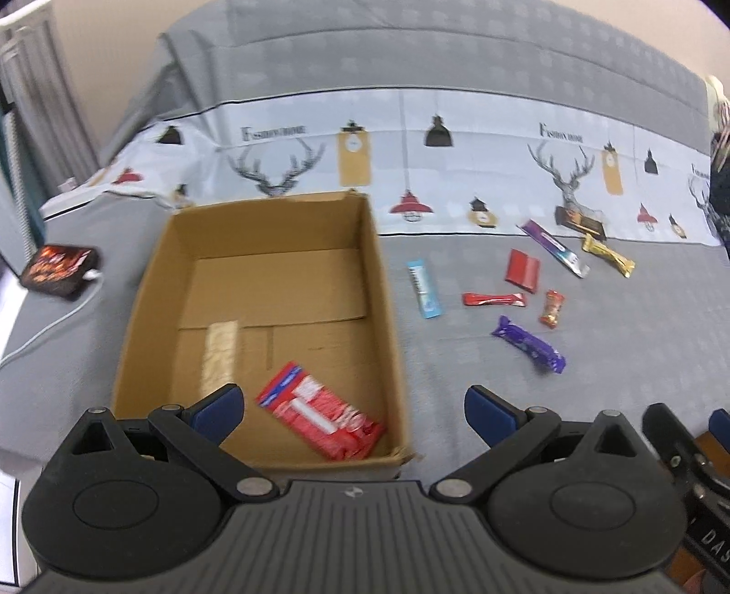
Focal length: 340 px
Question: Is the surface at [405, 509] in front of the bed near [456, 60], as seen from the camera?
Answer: Yes.

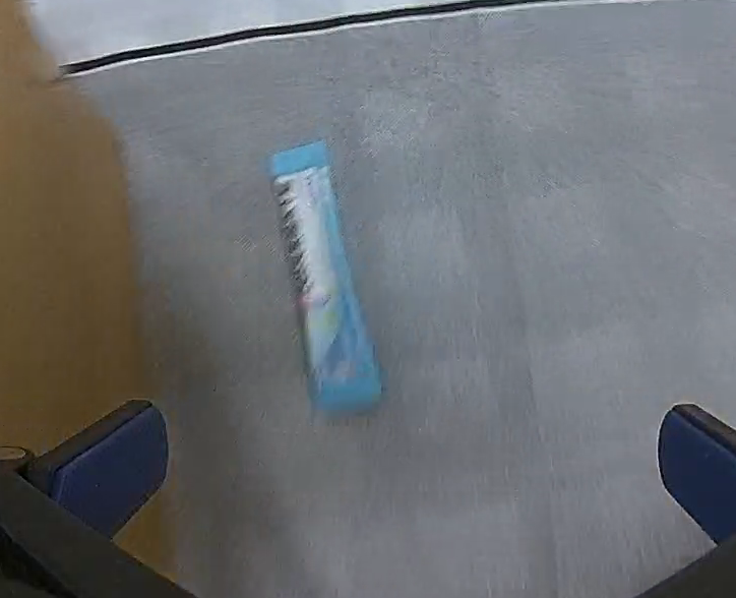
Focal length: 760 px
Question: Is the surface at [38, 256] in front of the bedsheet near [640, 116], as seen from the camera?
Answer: Yes.

